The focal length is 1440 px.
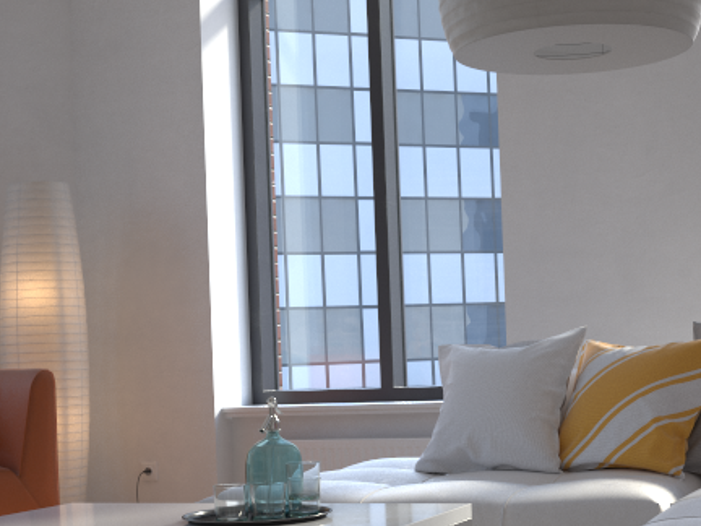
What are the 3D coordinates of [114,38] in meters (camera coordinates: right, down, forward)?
(-1.02, -0.97, 6.36)

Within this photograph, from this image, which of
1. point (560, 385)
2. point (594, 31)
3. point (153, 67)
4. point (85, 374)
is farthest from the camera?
point (153, 67)

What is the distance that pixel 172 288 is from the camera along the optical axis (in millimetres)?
6187

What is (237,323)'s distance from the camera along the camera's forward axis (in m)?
6.32

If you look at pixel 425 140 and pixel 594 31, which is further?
pixel 425 140

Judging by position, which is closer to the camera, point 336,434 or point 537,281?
point 537,281

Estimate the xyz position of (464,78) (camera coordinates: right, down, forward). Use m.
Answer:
(0.49, -0.79, 6.19)

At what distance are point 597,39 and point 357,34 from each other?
11.0 ft

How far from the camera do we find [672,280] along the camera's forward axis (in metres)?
5.33

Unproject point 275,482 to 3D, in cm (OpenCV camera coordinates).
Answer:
(-16, 48, 311)

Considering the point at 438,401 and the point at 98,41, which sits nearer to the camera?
the point at 438,401

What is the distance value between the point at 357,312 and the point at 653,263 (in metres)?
1.49

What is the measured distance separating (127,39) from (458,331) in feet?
6.25

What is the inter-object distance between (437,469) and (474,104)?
2208mm

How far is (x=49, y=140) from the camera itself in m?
6.39

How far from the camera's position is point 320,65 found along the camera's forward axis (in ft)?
21.2

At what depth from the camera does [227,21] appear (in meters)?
6.42

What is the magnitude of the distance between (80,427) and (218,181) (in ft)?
3.97

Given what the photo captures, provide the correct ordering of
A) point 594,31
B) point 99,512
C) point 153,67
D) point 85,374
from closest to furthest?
point 594,31 < point 99,512 < point 85,374 < point 153,67

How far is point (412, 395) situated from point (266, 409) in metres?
0.62

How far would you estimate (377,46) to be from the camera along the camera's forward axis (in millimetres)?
6228

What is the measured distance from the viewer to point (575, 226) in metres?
5.49

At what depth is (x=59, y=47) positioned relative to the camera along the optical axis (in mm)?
6431
